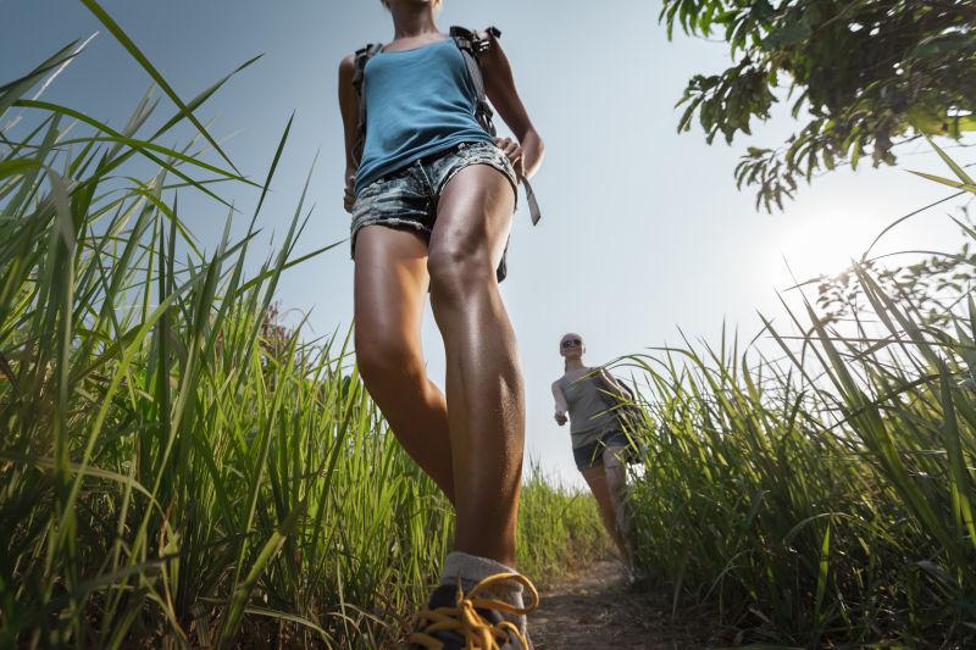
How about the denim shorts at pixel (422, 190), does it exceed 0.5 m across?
No
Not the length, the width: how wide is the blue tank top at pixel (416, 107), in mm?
Roughly 372 mm.
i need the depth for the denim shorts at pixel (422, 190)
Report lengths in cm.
The depth is 149.3 cm.
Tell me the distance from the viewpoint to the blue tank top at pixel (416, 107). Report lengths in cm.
About 161.6 cm from the camera.
